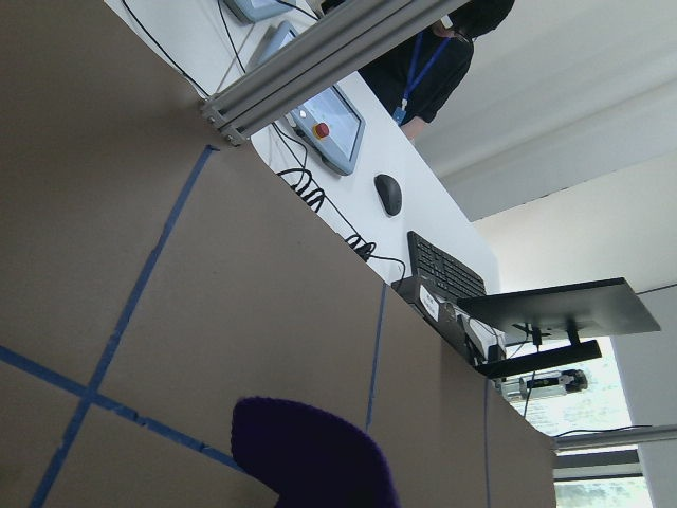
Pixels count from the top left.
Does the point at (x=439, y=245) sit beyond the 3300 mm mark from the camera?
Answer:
nope
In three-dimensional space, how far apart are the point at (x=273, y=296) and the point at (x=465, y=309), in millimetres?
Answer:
549
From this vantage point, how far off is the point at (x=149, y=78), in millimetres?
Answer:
589
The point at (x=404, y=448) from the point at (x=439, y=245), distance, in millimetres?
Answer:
754
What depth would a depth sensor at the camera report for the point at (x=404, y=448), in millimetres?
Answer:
790
